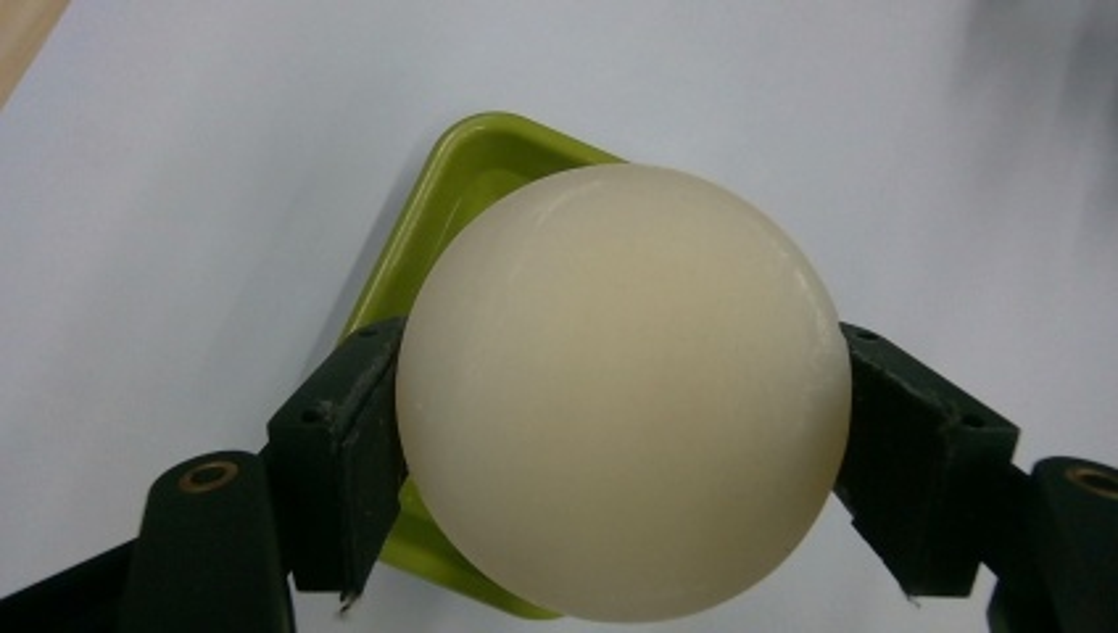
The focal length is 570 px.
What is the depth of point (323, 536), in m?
0.068
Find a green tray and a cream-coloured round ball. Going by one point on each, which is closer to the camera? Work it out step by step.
Green tray: at (499, 151), depth ≈ 17.9 cm
Cream-coloured round ball: at (623, 383), depth ≈ 7.5 cm
Compare the depths: 7.5 < 17.9
Answer: cream-coloured round ball
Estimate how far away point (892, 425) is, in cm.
7.6
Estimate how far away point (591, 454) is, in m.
0.075
